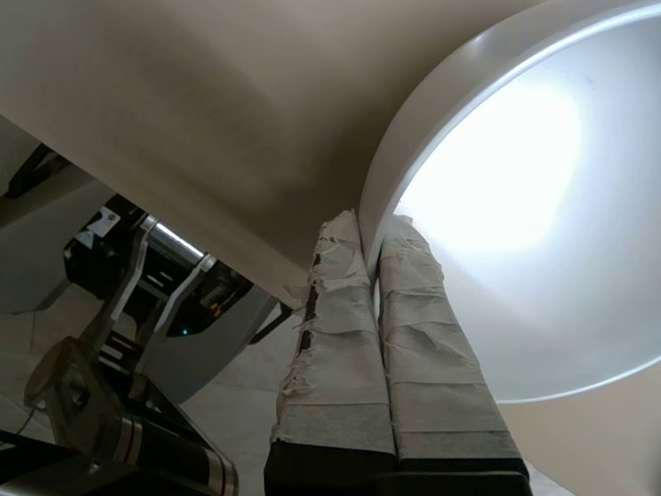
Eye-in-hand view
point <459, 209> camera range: 13.6 cm
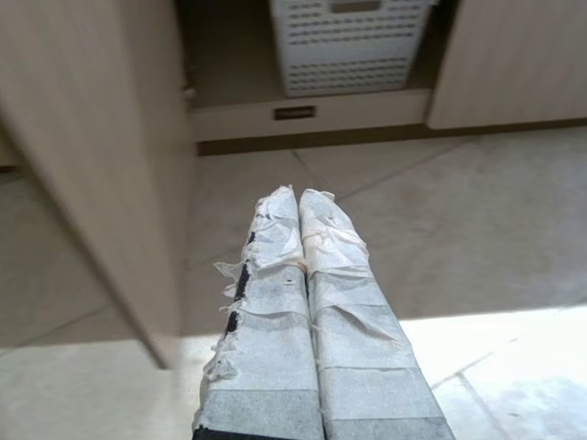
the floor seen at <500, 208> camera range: 89.0 cm
